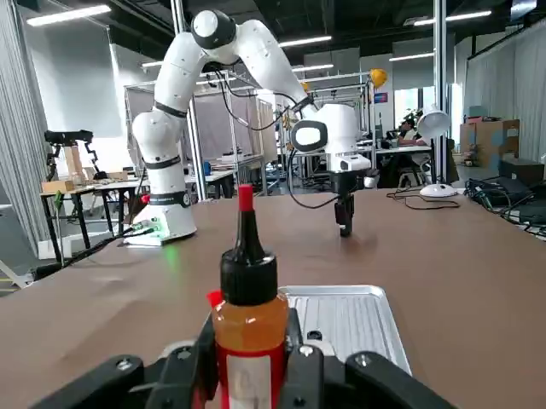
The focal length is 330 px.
<question>Depth comparison between point (350, 326) and point (220, 312): which is farther?</question>
<answer>Point (350, 326) is the farther one.</answer>
<question>Tell me the distance from the viewpoint to point (175, 362). (in cm)</question>
<answer>I'd estimate 10.3cm.</answer>
<question>From this vantage point, how far off is point (463, 363)? (in cm)</question>
<answer>I'd estimate 40.3cm.</answer>
<question>Find the depth of point (54, 157). (in cm)</question>
<answer>Approximately 304.8cm.</answer>
<question>Could you check if point (217, 18) is closer to the camera than 60cm? (Y/N)</question>
<answer>N</answer>
<question>What's the camera depth reading for point (363, 244)? (in cm)</question>
<answer>The depth is 84.5cm.</answer>
